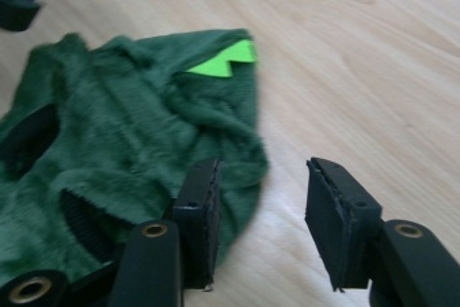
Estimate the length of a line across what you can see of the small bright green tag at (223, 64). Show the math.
Real size ≈ 1.4 cm
Edge pixels: (218, 54), (230, 75)
Size in the image = √((230 − 218)² + (75 − 54)²) = 24 px
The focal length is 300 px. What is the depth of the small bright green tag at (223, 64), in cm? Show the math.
Distance = focal length × real size ÷ size in the image = 300 × 1.4 ÷ 24 = 17.5 cm
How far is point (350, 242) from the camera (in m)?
0.07
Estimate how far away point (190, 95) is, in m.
0.17
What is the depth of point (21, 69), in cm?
20.6
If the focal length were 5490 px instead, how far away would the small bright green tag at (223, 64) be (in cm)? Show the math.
Distance = focal length × real size ÷ size in the image = 5490 × 1.4 ÷ 24 = 320.2 cm
